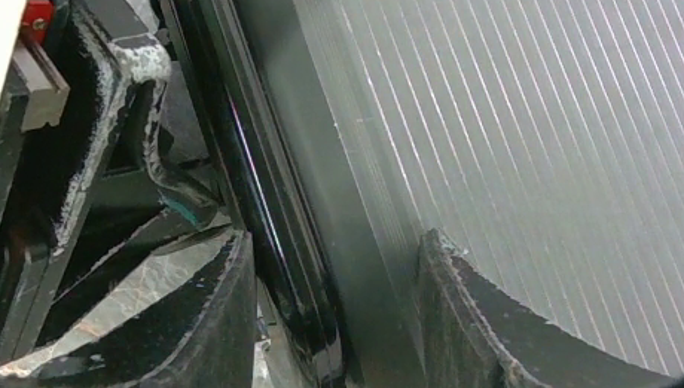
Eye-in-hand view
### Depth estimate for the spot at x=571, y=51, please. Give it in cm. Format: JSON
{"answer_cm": 17.2}

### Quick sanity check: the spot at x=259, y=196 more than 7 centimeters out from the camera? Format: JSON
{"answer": true}

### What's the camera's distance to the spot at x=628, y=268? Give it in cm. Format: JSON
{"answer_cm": 16.8}

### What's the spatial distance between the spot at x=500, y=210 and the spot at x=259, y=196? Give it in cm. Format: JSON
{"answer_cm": 6.0}

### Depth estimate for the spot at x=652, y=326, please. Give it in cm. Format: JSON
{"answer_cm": 16.8}

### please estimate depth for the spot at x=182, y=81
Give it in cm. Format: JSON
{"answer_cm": 16.9}

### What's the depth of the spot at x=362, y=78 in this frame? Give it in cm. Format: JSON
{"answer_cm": 15.4}

